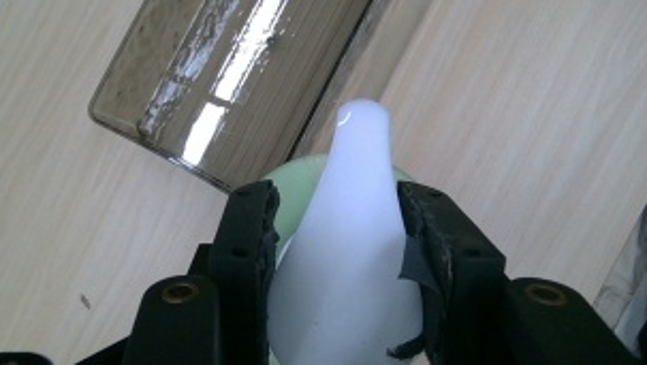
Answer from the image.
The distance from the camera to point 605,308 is 39.8 centimeters.
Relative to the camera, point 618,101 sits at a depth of 39.3 centimeters.
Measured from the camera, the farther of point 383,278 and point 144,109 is point 144,109.
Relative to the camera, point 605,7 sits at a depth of 39.8 centimeters.
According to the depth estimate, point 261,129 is 41.0 centimeters from the camera.
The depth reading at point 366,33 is 39.6 centimeters.
